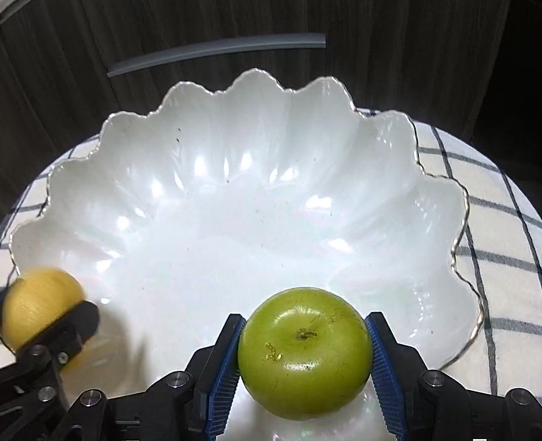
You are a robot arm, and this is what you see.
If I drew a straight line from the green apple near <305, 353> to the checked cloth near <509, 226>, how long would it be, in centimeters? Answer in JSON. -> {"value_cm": 21.2}
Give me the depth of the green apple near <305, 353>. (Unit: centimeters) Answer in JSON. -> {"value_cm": 8.5}
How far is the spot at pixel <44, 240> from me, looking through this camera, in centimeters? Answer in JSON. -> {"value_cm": 18.4}
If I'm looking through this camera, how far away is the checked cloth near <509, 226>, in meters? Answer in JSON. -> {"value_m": 0.191}
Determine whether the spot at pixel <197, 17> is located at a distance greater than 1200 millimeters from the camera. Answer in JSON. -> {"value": false}
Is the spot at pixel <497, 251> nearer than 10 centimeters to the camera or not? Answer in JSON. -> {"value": false}
